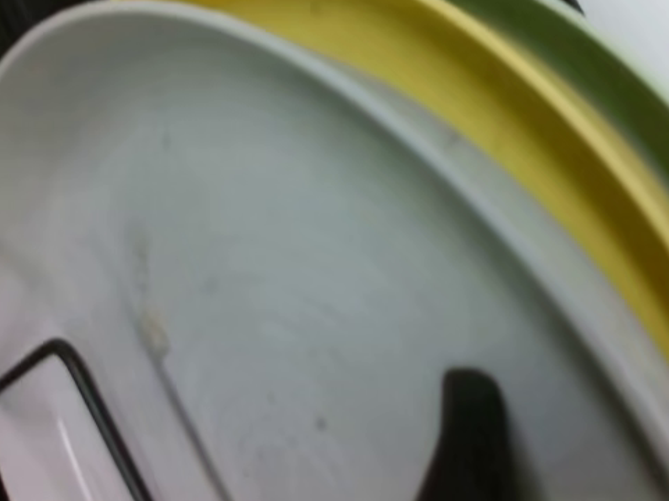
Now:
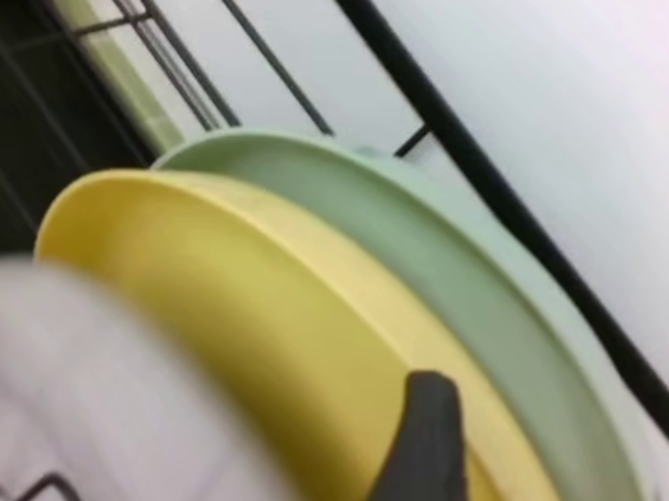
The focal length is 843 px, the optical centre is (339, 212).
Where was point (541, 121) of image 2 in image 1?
out of view
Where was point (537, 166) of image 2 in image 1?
out of view
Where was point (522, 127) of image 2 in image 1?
[660, 18]
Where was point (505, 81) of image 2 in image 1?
out of view
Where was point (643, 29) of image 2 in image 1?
out of view
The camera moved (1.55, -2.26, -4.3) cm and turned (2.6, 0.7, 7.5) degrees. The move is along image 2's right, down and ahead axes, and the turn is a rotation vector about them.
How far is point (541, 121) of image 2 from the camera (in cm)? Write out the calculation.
Match in image 1: out of view, so can't triangulate
Depth ≈ 25.6 cm
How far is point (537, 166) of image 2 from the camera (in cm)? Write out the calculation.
Match in image 1: out of view, so can't triangulate
Depth ≈ 26.2 cm
